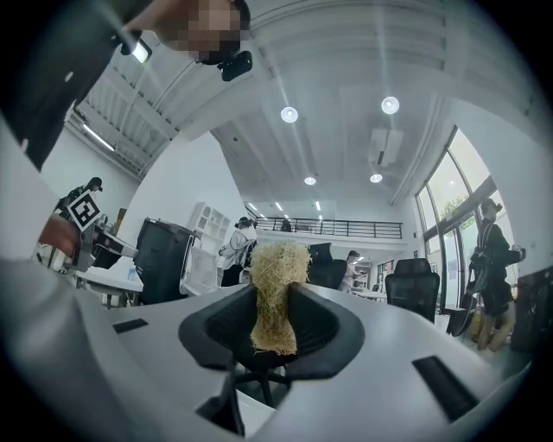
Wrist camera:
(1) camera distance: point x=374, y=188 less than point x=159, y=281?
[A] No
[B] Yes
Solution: A
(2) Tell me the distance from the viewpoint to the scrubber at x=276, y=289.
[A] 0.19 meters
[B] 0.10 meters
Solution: B
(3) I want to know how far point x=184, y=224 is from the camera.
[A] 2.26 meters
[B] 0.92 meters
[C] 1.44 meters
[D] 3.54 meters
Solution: A
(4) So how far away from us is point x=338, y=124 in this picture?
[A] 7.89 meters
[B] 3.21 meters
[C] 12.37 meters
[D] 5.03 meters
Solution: B
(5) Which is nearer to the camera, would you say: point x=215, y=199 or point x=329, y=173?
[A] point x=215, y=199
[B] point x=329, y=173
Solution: A
